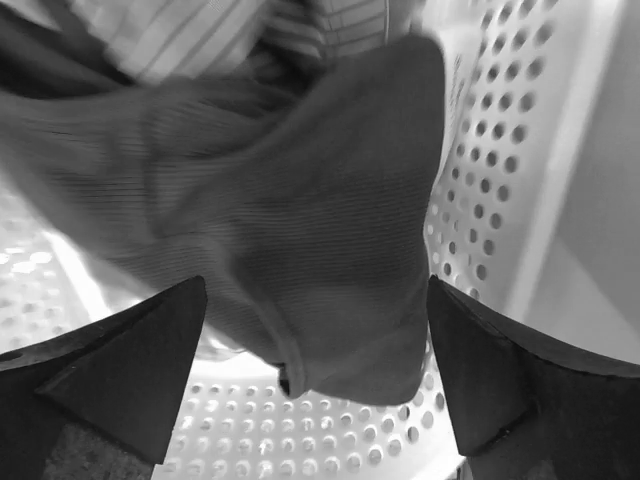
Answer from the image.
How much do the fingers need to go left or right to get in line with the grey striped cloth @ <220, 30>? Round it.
3 centimeters to the left
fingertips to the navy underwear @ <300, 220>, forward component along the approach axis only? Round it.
approximately 2 centimeters
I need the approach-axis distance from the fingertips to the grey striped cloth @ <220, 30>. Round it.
approximately 4 centimeters
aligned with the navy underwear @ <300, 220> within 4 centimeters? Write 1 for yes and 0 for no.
1
